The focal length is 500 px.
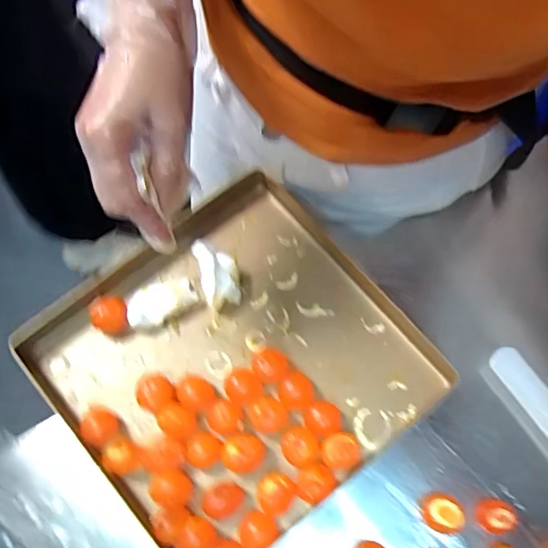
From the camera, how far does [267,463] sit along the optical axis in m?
0.40

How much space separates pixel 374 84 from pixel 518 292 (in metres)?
0.75

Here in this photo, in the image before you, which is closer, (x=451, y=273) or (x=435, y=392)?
(x=435, y=392)

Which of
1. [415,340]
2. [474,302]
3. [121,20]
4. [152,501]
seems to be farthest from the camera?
[474,302]

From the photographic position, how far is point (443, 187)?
47.1 centimetres

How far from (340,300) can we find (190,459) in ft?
0.65

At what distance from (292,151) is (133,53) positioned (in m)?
0.14

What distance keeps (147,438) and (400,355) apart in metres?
0.23

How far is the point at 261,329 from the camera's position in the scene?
46.3cm

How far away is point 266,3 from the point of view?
36.6cm

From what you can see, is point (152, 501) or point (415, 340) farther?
point (415, 340)

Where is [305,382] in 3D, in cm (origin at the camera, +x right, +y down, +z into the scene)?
(2.9, 9.8, 42.3)

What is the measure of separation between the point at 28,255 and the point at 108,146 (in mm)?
1675

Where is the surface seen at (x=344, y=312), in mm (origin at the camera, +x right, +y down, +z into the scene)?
(68, 40, 464)

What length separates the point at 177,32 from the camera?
35.1cm

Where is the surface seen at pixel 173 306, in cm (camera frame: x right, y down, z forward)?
(-8.8, 3.5, 46.4)

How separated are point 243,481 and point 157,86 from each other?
0.954 ft

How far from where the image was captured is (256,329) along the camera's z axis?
0.46 m

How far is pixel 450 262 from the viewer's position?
1.00 metres

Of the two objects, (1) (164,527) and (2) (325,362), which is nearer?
(1) (164,527)

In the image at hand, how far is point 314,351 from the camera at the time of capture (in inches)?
17.64

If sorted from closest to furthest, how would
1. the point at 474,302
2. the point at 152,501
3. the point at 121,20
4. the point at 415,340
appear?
the point at 121,20 → the point at 152,501 → the point at 415,340 → the point at 474,302

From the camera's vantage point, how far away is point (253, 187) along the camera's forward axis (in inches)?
20.69
